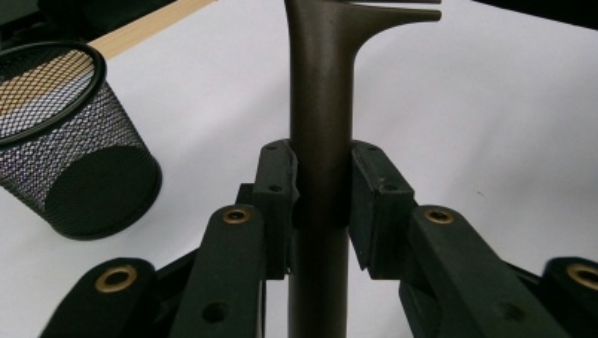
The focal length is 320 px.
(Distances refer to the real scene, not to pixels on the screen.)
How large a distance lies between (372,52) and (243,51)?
0.458ft

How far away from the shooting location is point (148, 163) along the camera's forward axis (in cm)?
23.0

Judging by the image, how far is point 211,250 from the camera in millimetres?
63

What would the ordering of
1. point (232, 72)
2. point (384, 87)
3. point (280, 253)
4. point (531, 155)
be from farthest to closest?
1. point (232, 72)
2. point (384, 87)
3. point (531, 155)
4. point (280, 253)

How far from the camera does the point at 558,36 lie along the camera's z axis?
0.350 meters

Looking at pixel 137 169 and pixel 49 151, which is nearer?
pixel 49 151

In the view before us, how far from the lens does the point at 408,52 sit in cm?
34.1

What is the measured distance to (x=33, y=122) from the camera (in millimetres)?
205

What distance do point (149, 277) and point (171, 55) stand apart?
0.345 meters

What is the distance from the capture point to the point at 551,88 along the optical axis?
299mm

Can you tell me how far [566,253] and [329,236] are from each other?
0.194 metres

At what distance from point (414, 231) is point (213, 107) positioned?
258 mm

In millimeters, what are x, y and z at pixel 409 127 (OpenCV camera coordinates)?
(94, -35, 274)

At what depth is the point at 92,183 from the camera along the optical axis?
19.0 cm

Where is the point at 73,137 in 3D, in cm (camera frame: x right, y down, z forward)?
(-11.5, -1.6, 16.3)

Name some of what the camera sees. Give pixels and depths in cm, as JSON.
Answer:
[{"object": "comb", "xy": [322, 139], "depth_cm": 9.3}]

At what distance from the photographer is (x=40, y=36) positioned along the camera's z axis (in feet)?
5.079

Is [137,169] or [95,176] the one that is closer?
[95,176]
